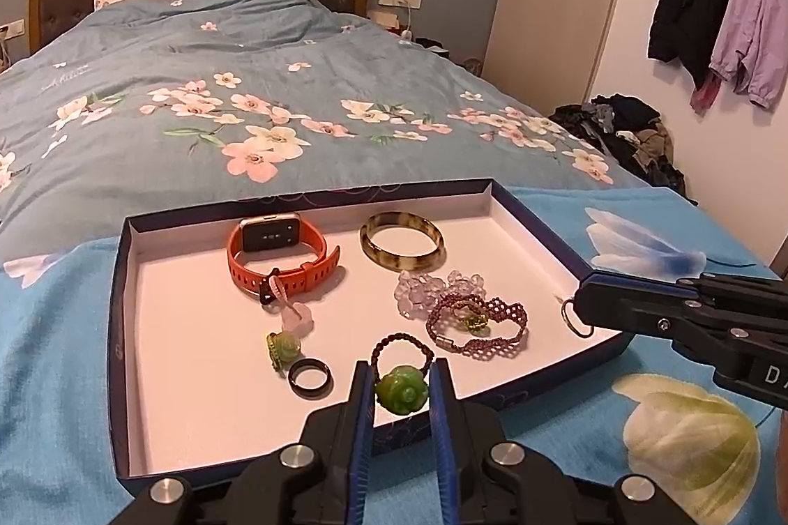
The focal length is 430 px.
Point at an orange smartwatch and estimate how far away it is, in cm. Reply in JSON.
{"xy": [275, 231], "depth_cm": 28.1}
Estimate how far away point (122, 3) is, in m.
1.300
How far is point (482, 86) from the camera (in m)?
1.129
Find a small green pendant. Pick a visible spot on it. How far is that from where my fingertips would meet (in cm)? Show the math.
Where the fingertips would meet: at (398, 375), depth ≈ 13.1 cm
Small green pendant: at (403, 392), depth ≈ 12.0 cm
Ahead = object depth - fingertip depth = 12.0 - 13.1 = -1.1 cm
Right of the fingertips ≈ 0.2 cm
Down from the fingertips ≈ 0.2 cm
Straight-line distance = sqrt(ahead^2 + right^2 + down^2) = sqrt((-1.1)^2 + 0.2^2 + 0.2^2) = 1.1 cm
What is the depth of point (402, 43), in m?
1.387
